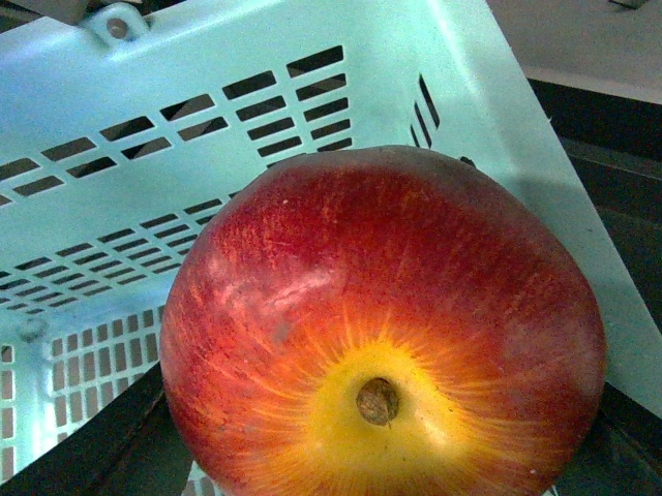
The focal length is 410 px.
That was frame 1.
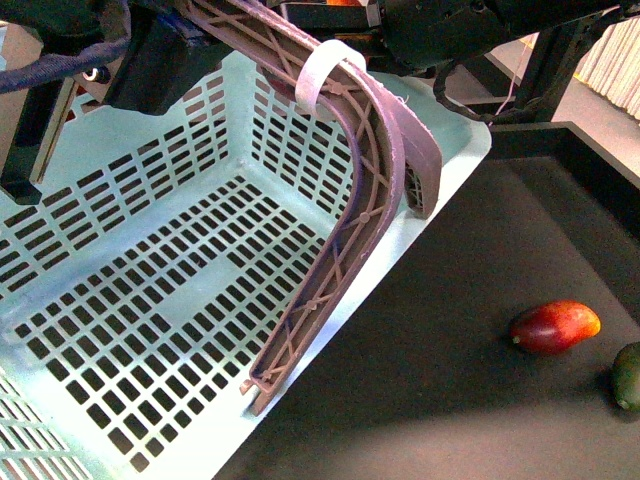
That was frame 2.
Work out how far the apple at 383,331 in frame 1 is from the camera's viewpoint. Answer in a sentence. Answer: The depth of the apple at 383,331 in frame 1 is 0.061 meters.
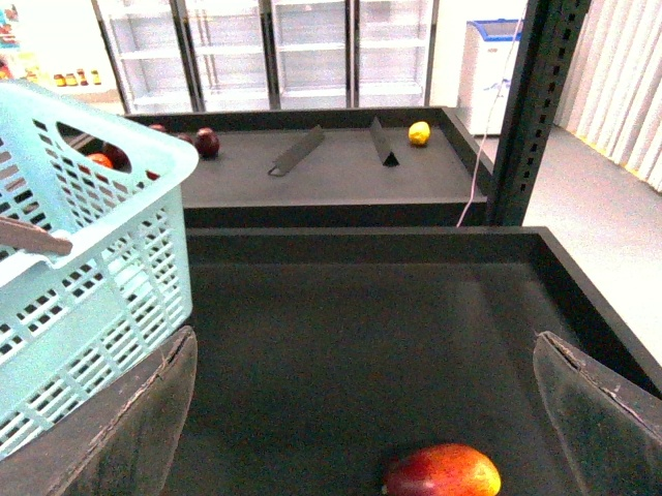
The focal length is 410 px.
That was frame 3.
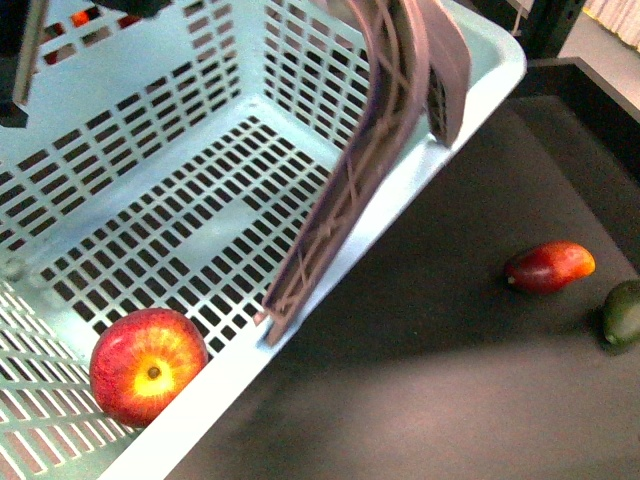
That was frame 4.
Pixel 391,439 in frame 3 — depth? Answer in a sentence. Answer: The range from the camera to pixel 391,439 in frame 3 is 0.494 meters.
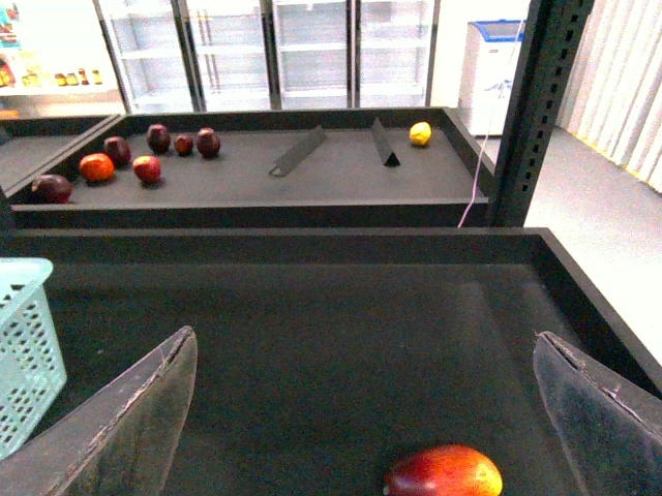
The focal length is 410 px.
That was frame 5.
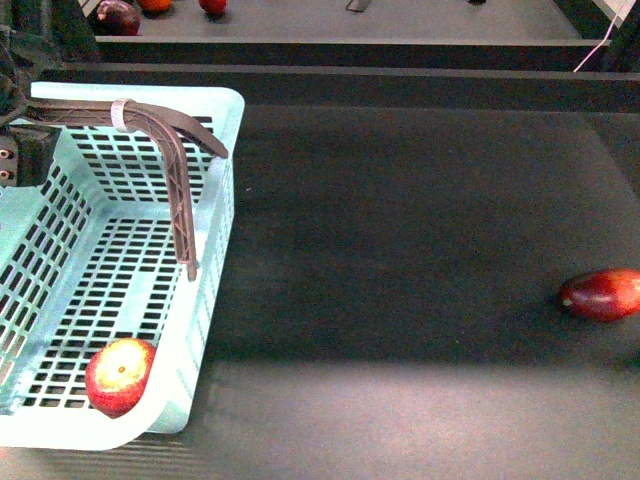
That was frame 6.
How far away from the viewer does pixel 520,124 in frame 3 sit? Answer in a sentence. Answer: The distance from the camera to pixel 520,124 in frame 3 is 0.686 meters.
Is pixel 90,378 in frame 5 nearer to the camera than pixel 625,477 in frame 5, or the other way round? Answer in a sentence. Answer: Between pixel 625,477 in frame 5 and pixel 90,378 in frame 5, the lens is nearest to pixel 625,477 in frame 5.
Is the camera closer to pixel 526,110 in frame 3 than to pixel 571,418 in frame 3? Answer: no
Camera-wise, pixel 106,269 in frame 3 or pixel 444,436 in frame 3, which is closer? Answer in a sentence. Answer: Of pixel 444,436 in frame 3 and pixel 106,269 in frame 3, the one nearer the lens is pixel 106,269 in frame 3.
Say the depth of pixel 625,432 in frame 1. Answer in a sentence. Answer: The z-distance from the camera to pixel 625,432 in frame 1 is 0.066 meters.
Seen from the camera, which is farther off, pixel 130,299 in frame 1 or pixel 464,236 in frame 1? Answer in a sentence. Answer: Comparing pixel 130,299 in frame 1 with pixel 464,236 in frame 1, the object at greater depth is pixel 130,299 in frame 1.
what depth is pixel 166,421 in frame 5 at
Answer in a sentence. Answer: The z-distance from the camera to pixel 166,421 in frame 5 is 0.083 meters.
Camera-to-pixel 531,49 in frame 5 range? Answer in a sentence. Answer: Measured from the camera, pixel 531,49 in frame 5 is 0.625 meters away.
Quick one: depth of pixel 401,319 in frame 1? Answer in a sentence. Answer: Pixel 401,319 in frame 1 is at a depth of 0.060 meters.
